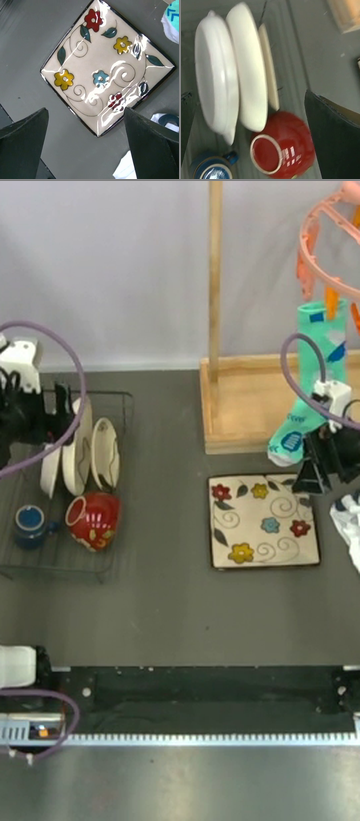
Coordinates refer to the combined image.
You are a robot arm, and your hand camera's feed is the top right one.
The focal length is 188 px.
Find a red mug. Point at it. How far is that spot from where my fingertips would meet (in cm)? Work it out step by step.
Where the fingertips would meet: at (249, 95), depth ≈ 14.9 cm
Red mug: at (284, 147), depth ≈ 29.3 cm
Ahead = object depth − fingertip depth = 29.3 − 14.9 = 14.4 cm
Right of the fingertips ≈ 5.6 cm
Down from the fingertips ≈ 10.1 cm
Total distance = √(ahead² + right² + down²) = √(14.4² + 5.6² + 10.1²) = 18.5 cm
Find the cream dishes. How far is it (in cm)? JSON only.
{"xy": [236, 75], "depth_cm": 22.5}
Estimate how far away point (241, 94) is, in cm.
23.3
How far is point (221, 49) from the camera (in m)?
0.228
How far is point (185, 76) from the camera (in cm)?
40.1
